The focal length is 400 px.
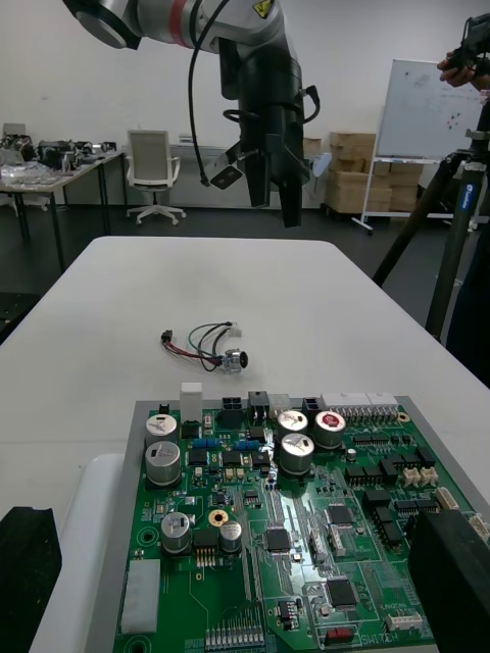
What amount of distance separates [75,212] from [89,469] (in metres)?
5.139

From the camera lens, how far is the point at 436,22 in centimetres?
462.2

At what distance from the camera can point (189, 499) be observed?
0.654 feet

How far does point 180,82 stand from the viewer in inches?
179.08

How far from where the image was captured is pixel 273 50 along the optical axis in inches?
19.76

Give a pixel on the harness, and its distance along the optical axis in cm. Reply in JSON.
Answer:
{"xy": [233, 361], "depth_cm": 55.9}

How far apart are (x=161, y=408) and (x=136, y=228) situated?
14.069 feet

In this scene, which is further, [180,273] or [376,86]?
[376,86]

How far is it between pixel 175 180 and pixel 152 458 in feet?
15.361

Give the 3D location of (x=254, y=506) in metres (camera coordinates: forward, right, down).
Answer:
(0.198, 0.008, 0.089)

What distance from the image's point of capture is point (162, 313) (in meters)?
0.730

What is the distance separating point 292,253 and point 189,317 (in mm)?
507

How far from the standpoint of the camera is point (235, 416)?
0.243 metres

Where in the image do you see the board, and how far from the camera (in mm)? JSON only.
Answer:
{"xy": [275, 511], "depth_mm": 196}

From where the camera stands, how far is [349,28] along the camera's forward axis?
4523 millimetres

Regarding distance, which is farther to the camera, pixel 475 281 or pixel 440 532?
pixel 475 281

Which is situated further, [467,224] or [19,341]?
[467,224]

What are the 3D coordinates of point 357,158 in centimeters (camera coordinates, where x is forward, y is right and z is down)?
(494.0, 146.6, -209.4)

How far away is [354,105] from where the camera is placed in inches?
190.03
